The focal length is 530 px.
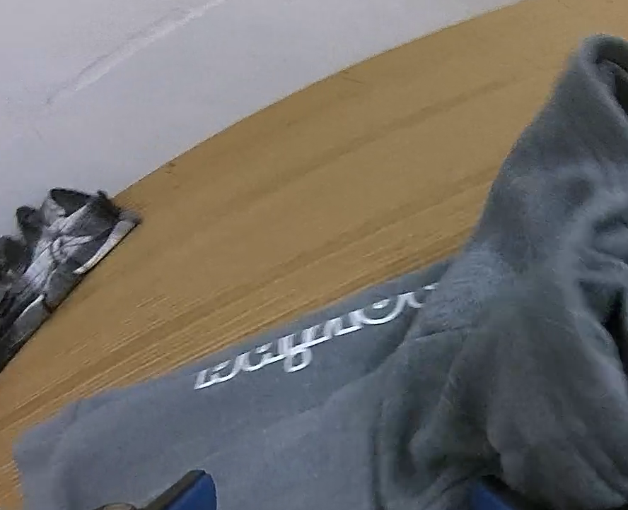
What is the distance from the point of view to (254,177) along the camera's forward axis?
47.1 centimetres

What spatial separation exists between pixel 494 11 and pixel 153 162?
445 mm

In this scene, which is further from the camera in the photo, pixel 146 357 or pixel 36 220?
pixel 36 220

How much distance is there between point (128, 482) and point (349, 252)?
18.7 centimetres

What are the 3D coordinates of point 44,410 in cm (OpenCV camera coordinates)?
(-21.5, 11.4, 37.1)

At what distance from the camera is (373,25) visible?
577mm

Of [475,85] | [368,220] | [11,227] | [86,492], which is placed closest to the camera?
[86,492]

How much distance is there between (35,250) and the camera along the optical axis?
60.2 centimetres

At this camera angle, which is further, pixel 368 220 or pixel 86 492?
pixel 368 220

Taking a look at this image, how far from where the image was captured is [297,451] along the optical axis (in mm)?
222

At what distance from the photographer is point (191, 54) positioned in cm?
58.1

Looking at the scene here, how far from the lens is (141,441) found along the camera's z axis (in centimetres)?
26.9

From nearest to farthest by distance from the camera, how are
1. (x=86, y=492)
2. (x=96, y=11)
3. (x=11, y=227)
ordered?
(x=86, y=492) < (x=96, y=11) < (x=11, y=227)

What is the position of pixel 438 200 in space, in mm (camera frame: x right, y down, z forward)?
(77, -35, 327)

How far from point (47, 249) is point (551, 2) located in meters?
0.636

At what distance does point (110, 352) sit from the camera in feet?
1.242

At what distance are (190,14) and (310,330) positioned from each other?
44.7cm

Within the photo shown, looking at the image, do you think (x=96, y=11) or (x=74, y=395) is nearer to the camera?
(x=74, y=395)

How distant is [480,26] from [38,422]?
1.845ft

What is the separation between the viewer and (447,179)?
33.9 cm

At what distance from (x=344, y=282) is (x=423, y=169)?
0.109m

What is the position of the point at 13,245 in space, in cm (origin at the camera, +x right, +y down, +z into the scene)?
(-39.1, -2.6, 61.8)

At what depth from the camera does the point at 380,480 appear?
0.607 ft
